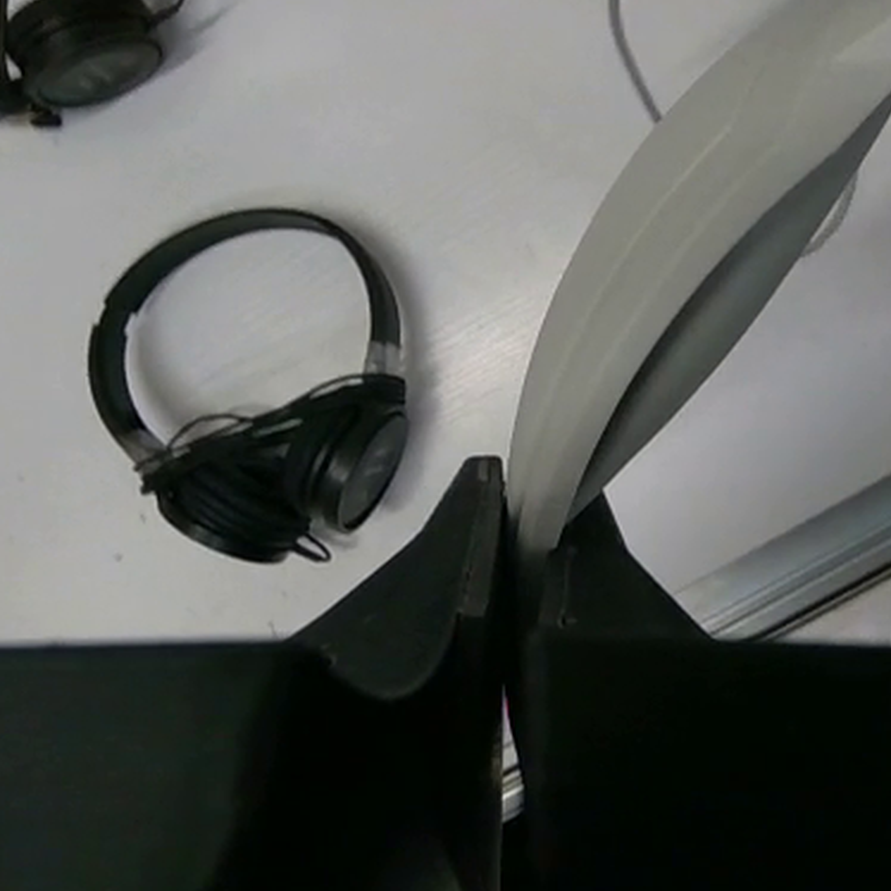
(1) Set the gripper width for the small black headphones located at <246, 489>: how wide is it (m)?
Solution: Somewhere near 0.153 m.
(2) distance camera the ear cup located at <82, 44>
Measure in m.
Solution: 0.430 m.
(3) Along the viewing direction, how far away is the small black headphones located at <246, 489> (m)?
Solution: About 0.430 m from the camera.
